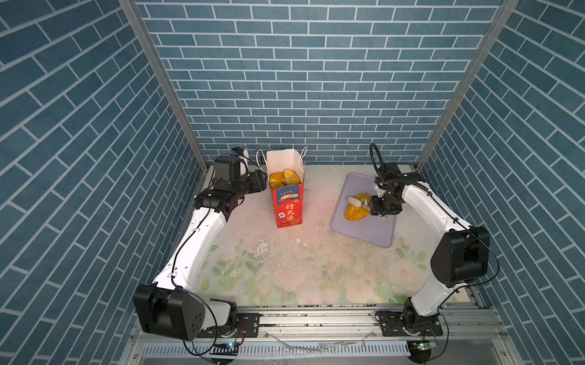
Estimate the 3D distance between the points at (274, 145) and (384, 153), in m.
0.597
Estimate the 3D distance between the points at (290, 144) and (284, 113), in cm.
17.9
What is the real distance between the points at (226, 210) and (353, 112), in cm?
75.6
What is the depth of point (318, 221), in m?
1.012
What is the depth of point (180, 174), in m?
1.047
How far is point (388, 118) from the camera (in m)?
1.058
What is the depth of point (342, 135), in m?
1.134
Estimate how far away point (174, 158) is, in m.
0.997
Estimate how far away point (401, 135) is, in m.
1.134
